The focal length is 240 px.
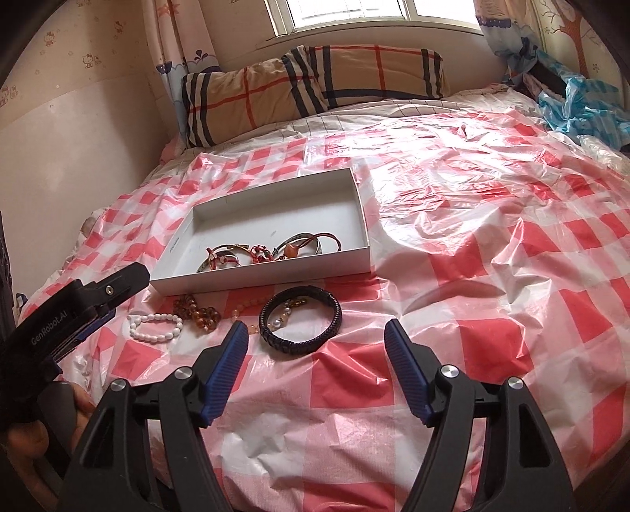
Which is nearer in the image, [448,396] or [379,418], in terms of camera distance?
[448,396]

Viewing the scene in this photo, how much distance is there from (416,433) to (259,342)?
0.498 ft

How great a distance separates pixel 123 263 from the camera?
0.373m

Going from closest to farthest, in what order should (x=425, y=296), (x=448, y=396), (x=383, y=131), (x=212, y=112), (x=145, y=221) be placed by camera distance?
(x=448, y=396), (x=425, y=296), (x=145, y=221), (x=383, y=131), (x=212, y=112)

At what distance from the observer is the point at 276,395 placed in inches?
5.64

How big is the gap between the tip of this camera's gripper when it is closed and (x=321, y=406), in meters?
0.058

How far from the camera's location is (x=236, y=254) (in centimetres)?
32.0

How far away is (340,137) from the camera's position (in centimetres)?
60.0

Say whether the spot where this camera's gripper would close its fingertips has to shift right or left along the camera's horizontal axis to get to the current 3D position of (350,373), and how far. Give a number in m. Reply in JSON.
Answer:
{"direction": "right", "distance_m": 0.022}

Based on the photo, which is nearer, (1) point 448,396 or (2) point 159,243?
(1) point 448,396

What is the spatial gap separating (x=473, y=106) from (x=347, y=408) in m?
0.971

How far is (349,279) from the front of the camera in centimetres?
24.9

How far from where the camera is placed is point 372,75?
2.452 feet

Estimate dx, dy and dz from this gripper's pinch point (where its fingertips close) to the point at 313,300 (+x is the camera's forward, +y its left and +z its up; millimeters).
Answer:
(110, 4, 0)

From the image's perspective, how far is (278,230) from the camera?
13.30 inches

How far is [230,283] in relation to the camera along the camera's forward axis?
26.8 cm

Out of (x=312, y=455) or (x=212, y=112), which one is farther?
(x=212, y=112)

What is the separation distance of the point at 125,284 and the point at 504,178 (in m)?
0.470

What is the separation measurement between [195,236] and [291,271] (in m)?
0.241

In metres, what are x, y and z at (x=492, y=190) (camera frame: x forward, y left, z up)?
(0.263, -0.247, 0.103)

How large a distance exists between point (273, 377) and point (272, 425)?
0.039 m

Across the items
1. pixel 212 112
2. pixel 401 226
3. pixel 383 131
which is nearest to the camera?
pixel 401 226

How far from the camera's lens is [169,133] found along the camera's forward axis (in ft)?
3.518

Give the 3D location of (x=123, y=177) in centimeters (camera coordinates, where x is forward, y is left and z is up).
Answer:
(80.1, 89.2, 40.2)

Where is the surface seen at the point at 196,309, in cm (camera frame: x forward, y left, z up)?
(24.7, 13.6, -5.1)

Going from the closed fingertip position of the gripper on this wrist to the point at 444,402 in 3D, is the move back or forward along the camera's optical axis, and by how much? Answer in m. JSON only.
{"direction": "back", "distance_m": 0.068}

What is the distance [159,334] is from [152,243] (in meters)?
0.226
